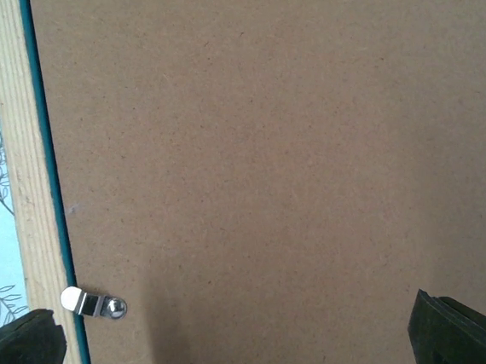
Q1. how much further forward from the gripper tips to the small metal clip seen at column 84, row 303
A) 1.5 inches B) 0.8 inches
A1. A)

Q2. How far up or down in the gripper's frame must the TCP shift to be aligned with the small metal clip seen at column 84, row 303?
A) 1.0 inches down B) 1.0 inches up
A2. A)

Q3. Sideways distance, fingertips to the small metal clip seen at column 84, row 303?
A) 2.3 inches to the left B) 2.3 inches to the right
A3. A)

